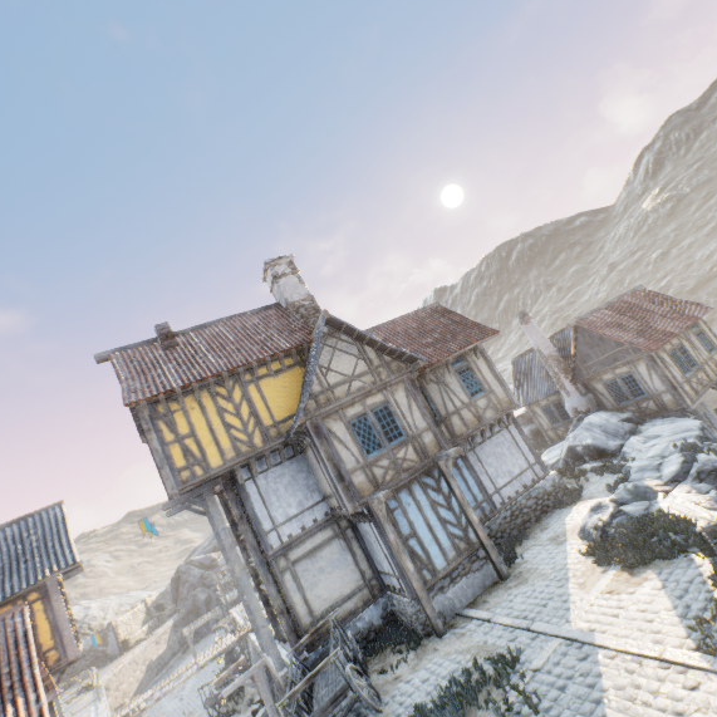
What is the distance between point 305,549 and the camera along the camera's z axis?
43.8 ft

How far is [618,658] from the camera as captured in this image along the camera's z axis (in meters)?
7.22

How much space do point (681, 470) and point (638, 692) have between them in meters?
8.29

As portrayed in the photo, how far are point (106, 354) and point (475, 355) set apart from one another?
14.3m

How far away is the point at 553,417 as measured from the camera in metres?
25.3

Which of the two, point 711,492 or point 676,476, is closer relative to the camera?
point 711,492

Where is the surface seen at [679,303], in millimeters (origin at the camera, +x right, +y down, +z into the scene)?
(18379, -3151, 22544)

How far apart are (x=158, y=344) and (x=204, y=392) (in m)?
3.60

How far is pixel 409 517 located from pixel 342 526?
2709 millimetres

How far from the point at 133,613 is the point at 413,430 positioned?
156 ft

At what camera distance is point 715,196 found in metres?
67.6

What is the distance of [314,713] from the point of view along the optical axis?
9.58m

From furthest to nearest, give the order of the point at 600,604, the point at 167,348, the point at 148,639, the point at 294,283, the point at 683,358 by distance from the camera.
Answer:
the point at 148,639, the point at 683,358, the point at 294,283, the point at 167,348, the point at 600,604

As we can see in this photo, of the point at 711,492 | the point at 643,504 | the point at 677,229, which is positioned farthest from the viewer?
the point at 677,229

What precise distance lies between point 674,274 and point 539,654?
67364 mm

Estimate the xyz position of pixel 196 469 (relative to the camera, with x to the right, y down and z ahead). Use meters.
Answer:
(-5.01, 3.42, 12.64)

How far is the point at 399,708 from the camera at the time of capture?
30.3 ft

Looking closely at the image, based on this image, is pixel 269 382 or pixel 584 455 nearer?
pixel 269 382

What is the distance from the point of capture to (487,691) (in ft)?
26.6

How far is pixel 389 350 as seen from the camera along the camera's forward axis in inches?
557

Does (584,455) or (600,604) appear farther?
(584,455)

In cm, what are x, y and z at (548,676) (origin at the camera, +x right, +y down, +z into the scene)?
(361, 604, 774)

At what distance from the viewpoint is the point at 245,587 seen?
1252 centimetres
